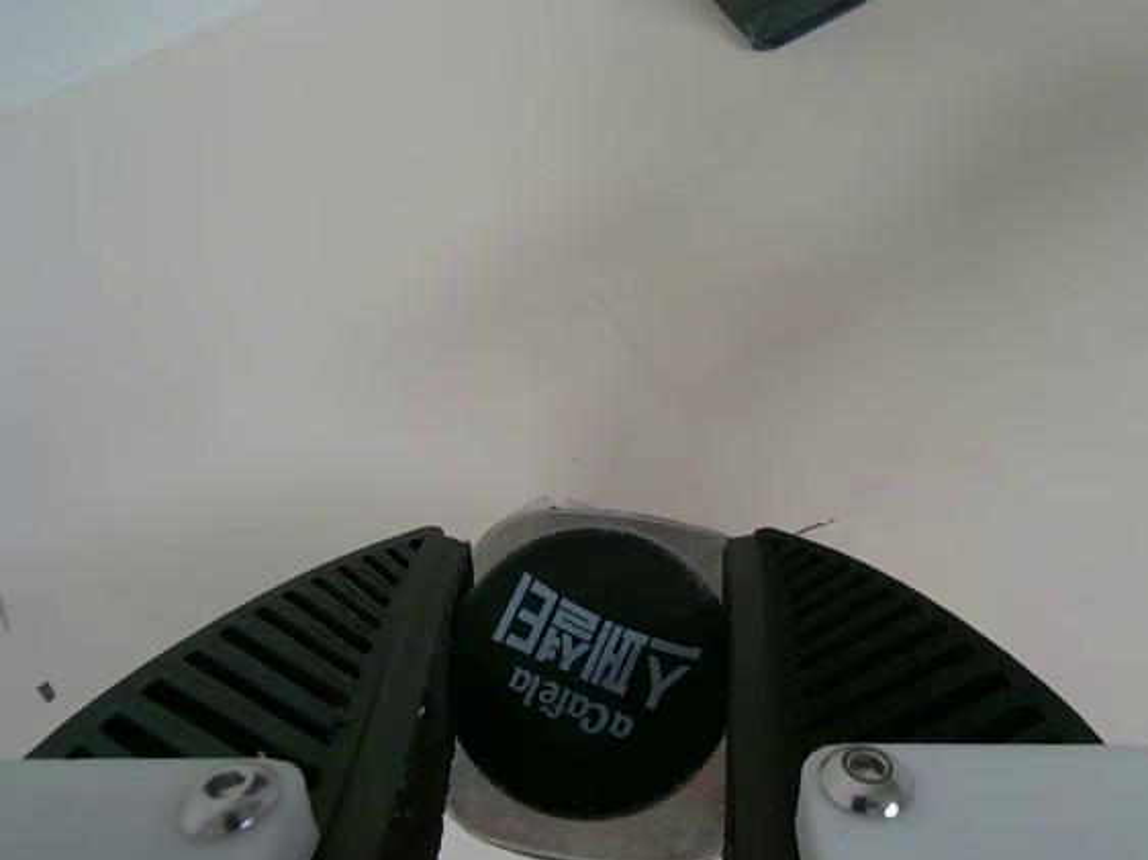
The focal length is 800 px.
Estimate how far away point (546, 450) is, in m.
0.288
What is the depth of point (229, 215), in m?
0.309
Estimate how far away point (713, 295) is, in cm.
31.0
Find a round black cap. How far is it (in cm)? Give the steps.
Position in the image: (587, 664)
Opposite edges: (588, 530), (588, 818)
Apparent size = 818 − 530 = 288 px
Physical size ≈ 3.8 cm
Distance = focal length × physical size ÷ apparent size = 800 × 3.8 ÷ 288 = 10.6 cm
